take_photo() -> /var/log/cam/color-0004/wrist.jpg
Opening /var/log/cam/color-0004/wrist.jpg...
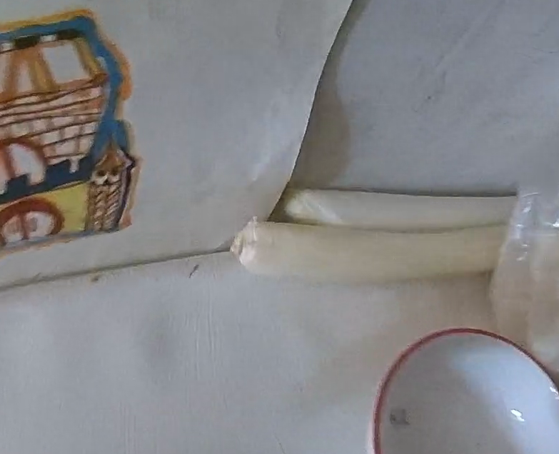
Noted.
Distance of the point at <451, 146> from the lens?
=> approx. 228mm
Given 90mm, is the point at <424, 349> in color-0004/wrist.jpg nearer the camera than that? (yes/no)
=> no
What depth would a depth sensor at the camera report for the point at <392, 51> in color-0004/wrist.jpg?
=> approx. 176mm
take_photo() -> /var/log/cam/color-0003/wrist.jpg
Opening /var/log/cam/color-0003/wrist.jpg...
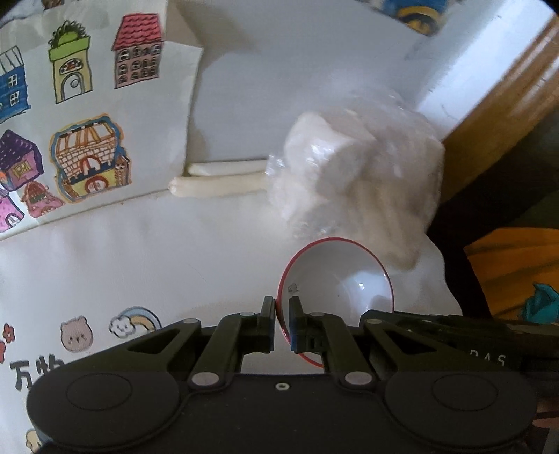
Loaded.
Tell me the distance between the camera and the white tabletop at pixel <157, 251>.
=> approx. 252mm
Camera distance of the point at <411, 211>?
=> approx. 249mm
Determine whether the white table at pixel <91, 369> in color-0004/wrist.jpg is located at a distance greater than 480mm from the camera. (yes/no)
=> no
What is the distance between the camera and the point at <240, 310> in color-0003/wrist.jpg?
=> approx. 257mm
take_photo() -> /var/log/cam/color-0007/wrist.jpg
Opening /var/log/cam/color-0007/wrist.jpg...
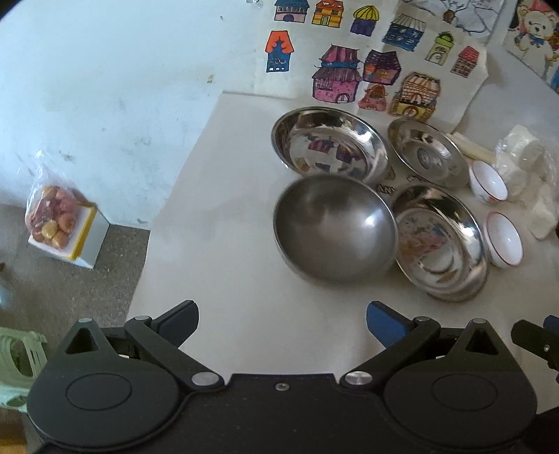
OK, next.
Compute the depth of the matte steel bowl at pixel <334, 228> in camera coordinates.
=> approx. 281mm
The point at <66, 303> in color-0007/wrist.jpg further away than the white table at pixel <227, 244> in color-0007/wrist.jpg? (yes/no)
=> yes
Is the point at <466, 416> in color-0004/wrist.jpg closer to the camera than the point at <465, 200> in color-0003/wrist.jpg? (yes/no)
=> yes
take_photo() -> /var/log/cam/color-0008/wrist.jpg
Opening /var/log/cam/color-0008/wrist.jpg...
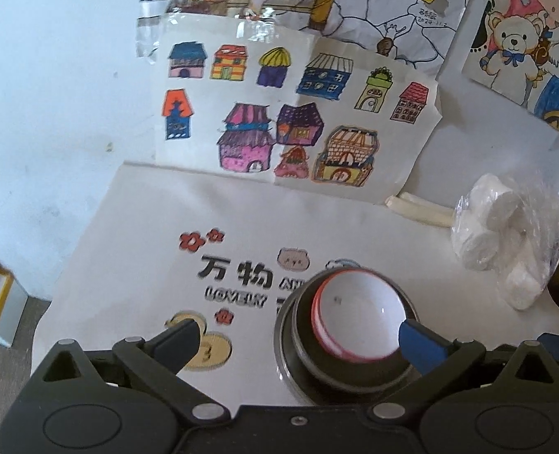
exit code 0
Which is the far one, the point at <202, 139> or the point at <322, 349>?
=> the point at <202, 139>
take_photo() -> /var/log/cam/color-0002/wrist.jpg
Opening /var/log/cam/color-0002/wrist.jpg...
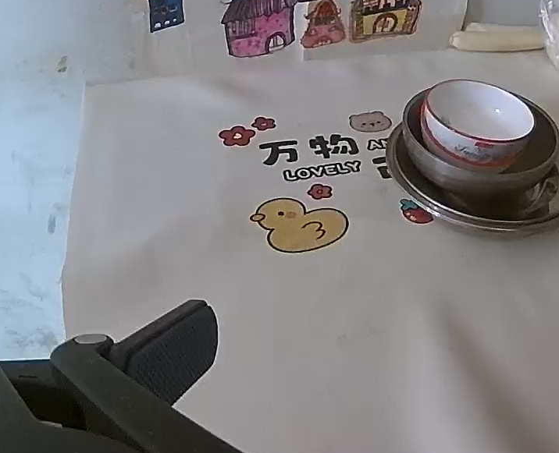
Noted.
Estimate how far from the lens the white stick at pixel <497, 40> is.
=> approx. 639mm
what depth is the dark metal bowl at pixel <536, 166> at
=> approx. 400mm
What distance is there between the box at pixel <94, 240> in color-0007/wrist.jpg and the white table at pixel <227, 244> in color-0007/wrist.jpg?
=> approx. 934mm
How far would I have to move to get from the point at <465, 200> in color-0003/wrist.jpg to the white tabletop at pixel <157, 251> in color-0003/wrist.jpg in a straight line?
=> approx. 476mm
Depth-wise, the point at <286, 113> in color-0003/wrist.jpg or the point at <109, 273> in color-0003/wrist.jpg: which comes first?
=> the point at <109, 273> in color-0003/wrist.jpg
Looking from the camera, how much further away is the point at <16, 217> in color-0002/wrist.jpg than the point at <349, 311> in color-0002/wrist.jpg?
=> approx. 318mm
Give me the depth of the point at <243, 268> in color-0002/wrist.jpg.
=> approx. 420mm
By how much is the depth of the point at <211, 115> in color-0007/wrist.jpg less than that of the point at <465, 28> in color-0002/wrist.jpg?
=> 269mm
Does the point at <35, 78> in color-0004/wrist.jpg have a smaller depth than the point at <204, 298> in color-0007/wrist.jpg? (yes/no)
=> yes
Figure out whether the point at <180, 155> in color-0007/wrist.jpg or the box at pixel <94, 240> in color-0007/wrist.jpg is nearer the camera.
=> the point at <180, 155> in color-0007/wrist.jpg
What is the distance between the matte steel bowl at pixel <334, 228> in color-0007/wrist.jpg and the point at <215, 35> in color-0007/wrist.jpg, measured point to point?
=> approx. 357mm
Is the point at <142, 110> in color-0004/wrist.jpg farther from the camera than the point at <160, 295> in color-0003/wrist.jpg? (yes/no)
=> no
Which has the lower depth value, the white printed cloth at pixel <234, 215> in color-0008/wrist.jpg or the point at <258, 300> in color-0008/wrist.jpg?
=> the point at <258, 300> in color-0008/wrist.jpg
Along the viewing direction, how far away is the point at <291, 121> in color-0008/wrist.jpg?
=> approx. 391mm
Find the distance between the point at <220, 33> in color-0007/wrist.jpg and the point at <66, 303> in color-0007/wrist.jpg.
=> approx. 1148mm
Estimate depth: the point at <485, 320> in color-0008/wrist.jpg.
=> approx. 356mm
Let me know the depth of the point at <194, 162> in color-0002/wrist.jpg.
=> approx. 512mm
